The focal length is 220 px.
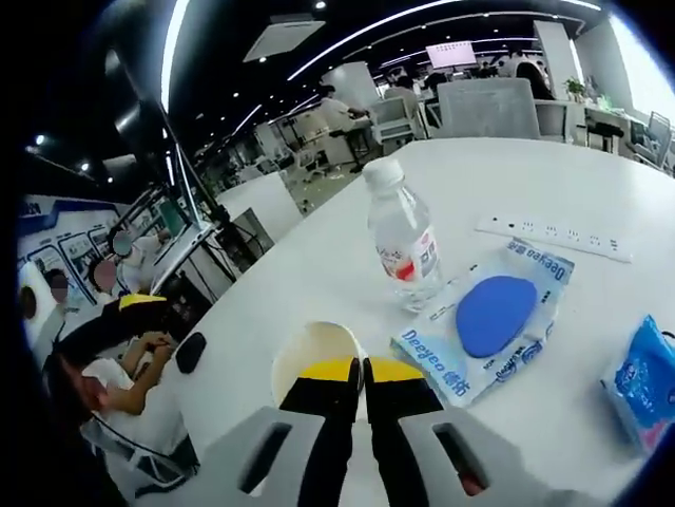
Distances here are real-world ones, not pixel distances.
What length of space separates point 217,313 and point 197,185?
0.431 meters

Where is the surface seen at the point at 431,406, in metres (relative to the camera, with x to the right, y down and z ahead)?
(0.027, 0.052, 0.062)

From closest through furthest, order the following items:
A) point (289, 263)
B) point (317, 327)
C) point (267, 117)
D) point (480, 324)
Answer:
point (317, 327) < point (480, 324) < point (289, 263) < point (267, 117)

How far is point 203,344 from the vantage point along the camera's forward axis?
35.7 centimetres

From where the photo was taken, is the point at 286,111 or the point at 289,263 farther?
the point at 286,111

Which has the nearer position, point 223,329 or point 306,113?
point 223,329

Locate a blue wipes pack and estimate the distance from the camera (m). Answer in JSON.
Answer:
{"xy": [496, 317], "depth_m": 0.197}

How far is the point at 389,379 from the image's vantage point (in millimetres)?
85

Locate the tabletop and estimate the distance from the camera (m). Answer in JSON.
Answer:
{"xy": [316, 275], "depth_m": 0.410}

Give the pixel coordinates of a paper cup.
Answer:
(313,359)

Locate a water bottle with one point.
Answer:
(406, 235)

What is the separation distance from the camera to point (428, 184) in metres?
0.529

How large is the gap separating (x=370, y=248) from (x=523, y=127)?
0.932 metres

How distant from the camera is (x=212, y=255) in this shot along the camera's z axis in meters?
1.390

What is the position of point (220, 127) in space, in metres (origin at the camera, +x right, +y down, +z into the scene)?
(-3.436, -3.333, 4.193)

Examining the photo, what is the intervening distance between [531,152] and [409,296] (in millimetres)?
681

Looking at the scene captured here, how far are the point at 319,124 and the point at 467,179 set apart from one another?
546.7 centimetres

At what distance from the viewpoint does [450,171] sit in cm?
54.6

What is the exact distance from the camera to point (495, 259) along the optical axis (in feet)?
0.839

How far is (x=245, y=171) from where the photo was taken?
3160mm

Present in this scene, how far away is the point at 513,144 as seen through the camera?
0.578 m
